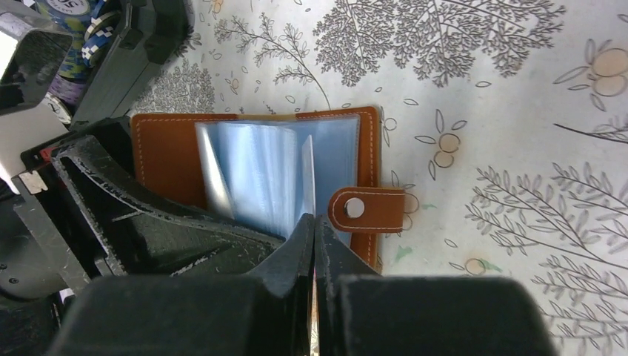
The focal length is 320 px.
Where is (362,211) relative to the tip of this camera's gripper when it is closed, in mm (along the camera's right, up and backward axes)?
(22, 4, -3)

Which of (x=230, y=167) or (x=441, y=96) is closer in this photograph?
(x=441, y=96)

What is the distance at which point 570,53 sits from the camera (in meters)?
0.118

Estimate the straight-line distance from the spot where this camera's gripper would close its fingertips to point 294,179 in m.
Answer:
0.027

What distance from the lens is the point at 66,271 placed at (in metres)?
0.145

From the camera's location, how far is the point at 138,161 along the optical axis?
6.88 inches

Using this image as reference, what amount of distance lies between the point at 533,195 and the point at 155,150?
186 mm

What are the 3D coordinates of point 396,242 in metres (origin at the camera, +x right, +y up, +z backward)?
(0.043, -0.032, -0.171)

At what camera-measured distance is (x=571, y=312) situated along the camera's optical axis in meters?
0.126

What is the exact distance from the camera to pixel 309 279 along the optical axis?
8.0 centimetres

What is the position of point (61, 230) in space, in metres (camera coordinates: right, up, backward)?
(-0.114, -0.022, -0.142)

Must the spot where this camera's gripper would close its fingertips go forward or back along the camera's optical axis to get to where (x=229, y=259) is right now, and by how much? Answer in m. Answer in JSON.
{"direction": "forward", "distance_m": 0.020}

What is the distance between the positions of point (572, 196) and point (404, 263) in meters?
0.080

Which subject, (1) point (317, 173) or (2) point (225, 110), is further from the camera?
(2) point (225, 110)

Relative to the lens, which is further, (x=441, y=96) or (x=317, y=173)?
(x=317, y=173)

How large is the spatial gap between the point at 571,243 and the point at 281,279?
0.388 ft

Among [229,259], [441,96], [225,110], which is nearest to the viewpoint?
[441,96]

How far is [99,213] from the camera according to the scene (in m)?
0.142

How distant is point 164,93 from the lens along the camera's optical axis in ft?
1.015

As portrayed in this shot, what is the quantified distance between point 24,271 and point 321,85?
0.585ft

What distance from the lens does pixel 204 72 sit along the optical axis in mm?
265

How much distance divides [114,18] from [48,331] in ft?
1.000

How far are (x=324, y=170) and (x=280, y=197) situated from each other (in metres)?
0.027

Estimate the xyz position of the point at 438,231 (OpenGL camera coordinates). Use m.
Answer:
(0.059, -0.024, -0.156)

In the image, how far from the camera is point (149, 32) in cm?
24.3

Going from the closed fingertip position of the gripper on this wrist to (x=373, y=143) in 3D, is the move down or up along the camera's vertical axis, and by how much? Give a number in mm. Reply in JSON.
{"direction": "up", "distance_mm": 39}

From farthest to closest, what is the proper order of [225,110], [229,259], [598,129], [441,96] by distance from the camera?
[225,110] → [229,259] → [441,96] → [598,129]
